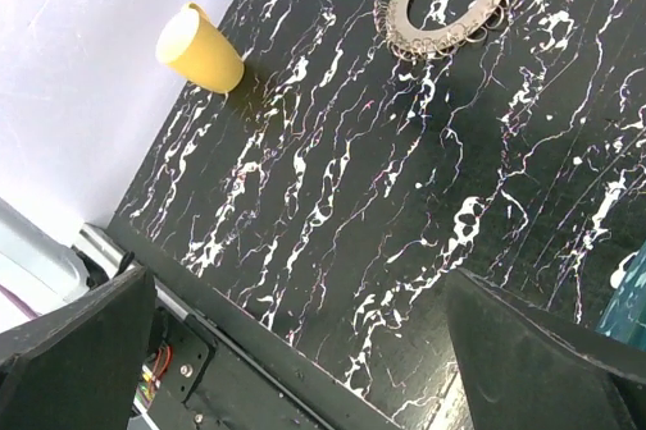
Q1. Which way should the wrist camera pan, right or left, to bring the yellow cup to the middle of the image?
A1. left

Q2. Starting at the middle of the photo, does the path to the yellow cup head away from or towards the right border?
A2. away from

